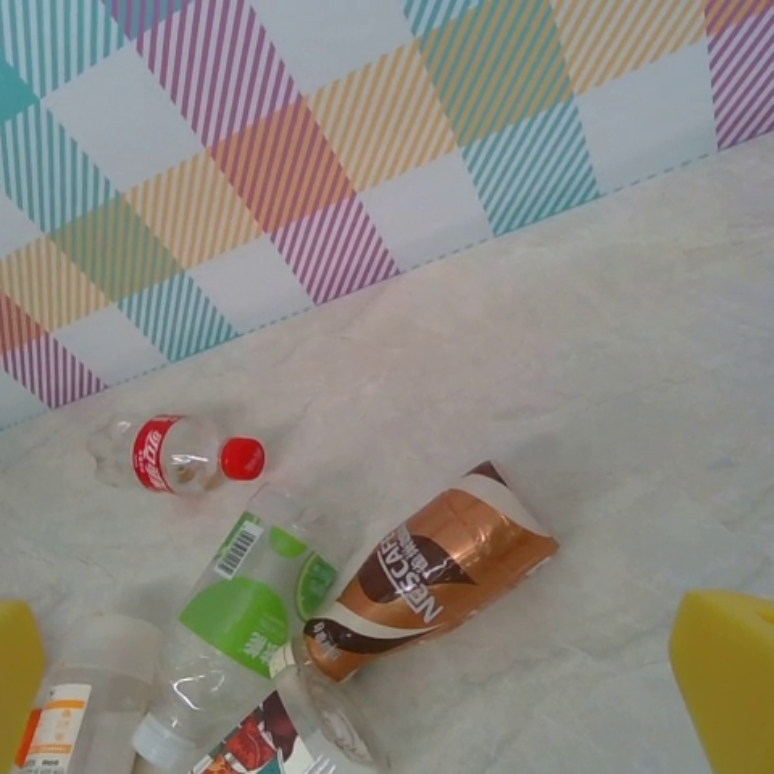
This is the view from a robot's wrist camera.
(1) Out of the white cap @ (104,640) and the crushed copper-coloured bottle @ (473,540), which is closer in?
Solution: It looks like the crushed copper-coloured bottle is nearer.
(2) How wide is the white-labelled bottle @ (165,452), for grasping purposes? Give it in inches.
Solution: About 2.2 inches.
